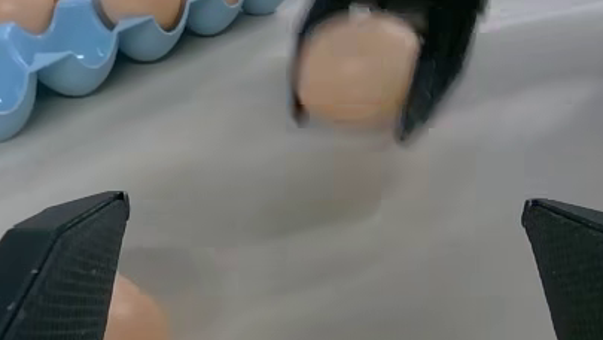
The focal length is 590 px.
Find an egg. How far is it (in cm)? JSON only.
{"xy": [356, 57], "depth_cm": 19.6}
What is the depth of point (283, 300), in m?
0.171
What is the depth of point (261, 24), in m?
0.348
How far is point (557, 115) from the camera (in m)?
0.249
